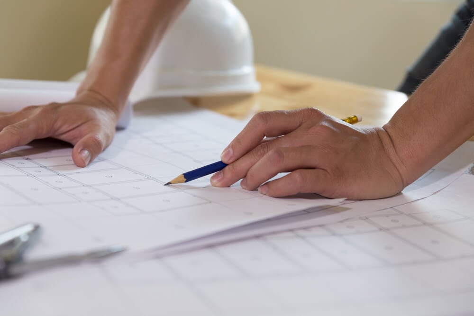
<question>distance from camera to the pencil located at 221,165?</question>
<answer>about 612 millimeters</answer>
